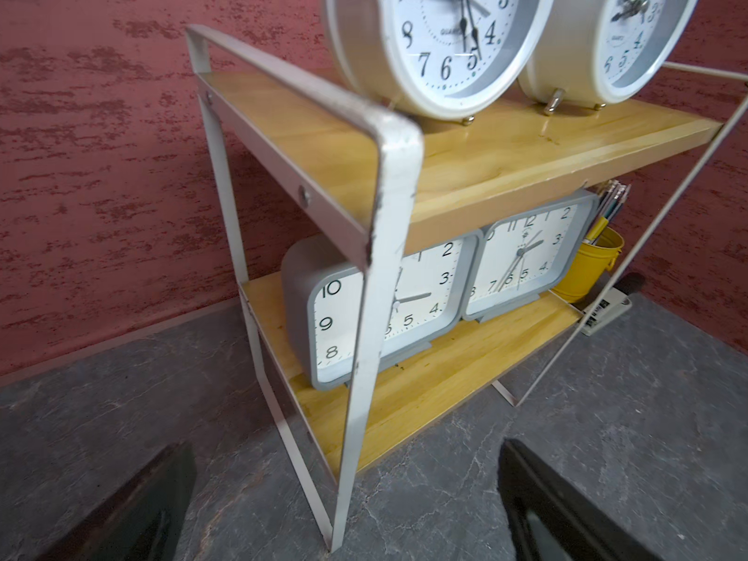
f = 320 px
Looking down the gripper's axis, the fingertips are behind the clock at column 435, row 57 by 3.5 inches.
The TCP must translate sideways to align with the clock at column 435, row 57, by 1.5 inches right.
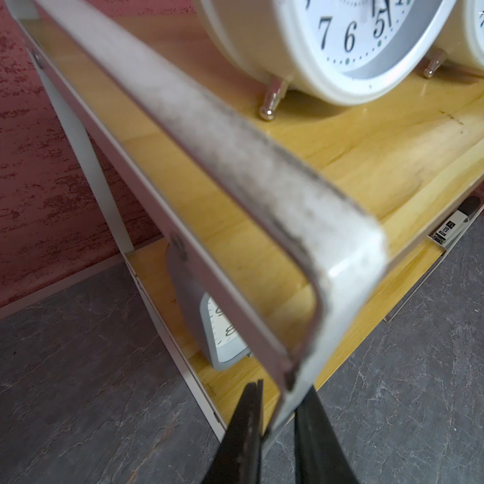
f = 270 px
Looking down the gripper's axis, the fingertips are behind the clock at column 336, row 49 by 1.7 inches.
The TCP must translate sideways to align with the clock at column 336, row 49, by 0.7 inches right.
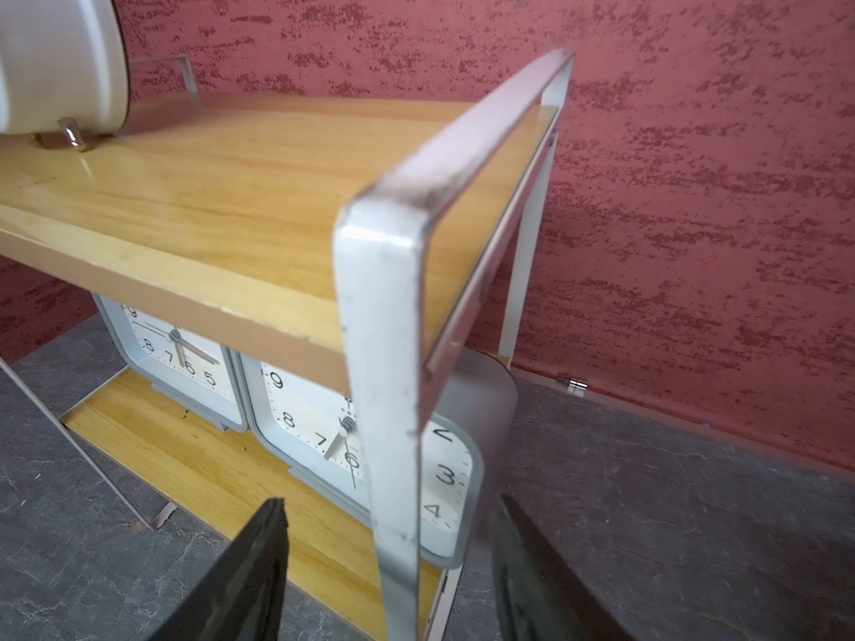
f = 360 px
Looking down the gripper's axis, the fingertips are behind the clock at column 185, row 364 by 6.2 inches.
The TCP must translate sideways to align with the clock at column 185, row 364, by 5.8 inches left.
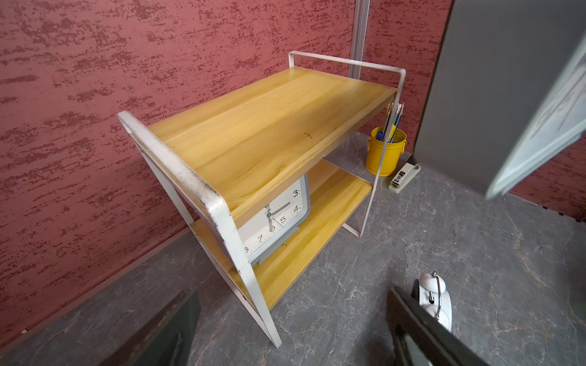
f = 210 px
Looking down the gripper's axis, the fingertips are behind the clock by 7.3 inches.
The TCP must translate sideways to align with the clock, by 1.0 inches left.
